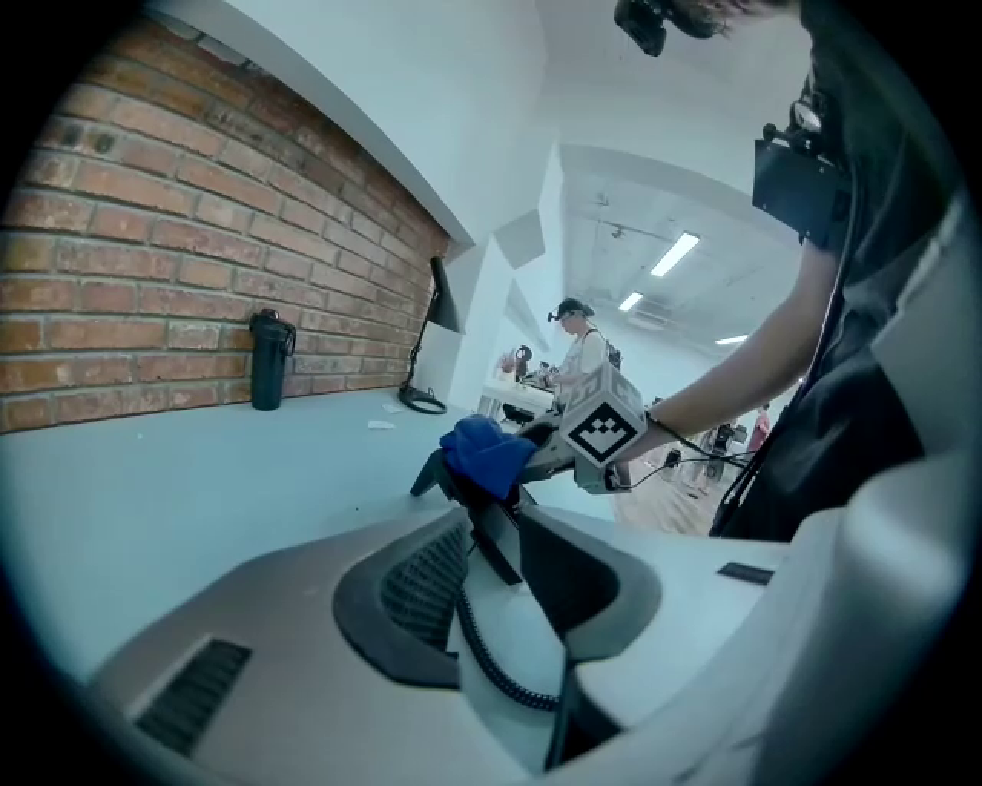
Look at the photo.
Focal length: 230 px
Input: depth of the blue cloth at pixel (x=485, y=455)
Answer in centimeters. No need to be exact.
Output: 29 cm.
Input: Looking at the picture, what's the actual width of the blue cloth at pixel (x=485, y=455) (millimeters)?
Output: 106 mm.
